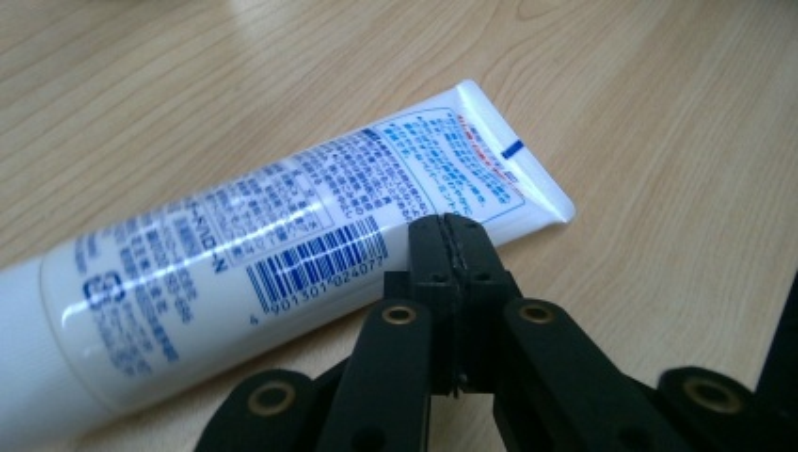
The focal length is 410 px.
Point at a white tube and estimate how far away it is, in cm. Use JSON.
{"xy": [320, 202], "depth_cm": 10.9}
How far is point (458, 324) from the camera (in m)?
0.076
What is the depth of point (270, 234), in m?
0.102
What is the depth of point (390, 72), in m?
0.156
